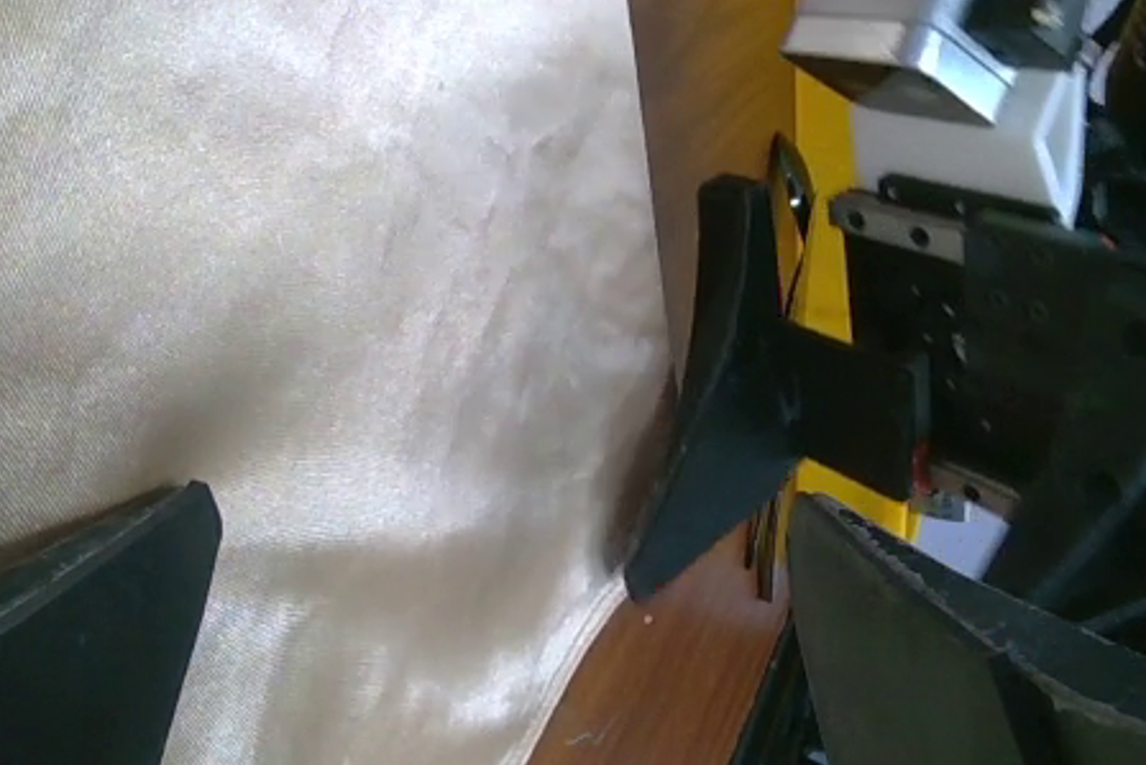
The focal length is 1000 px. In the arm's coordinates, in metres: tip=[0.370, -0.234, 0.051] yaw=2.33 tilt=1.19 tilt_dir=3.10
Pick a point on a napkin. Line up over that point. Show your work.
Napkin: pixel (226, 157)
Spot straight below the gripper: (273, 472)
Gap right in the image ≈ -0.010 m
Gap up in the image ≈ 0.052 m
Image right, in the arm's axes = (cos(yaw), sin(yaw)) = (cos(2.33), sin(2.33)) = (-0.688, 0.725)
Image up, in the arm's axes = (-sin(yaw), cos(yaw)) = (-0.725, -0.688)
Move = gap right · image right + gap up · image up = -0.010 · (-0.688, 0.725) + 0.052 · (-0.725, -0.688) = (-0.031, -0.043) m
New position = tip + move = (0.370, -0.234) + (-0.031, -0.043) = (0.339, -0.277) m
Distance to move = √((-0.031)² + (-0.043)²) = 0.053 m
Lined up before the move (within 0.02 m)? 0.053 ≥ 0.02, so no
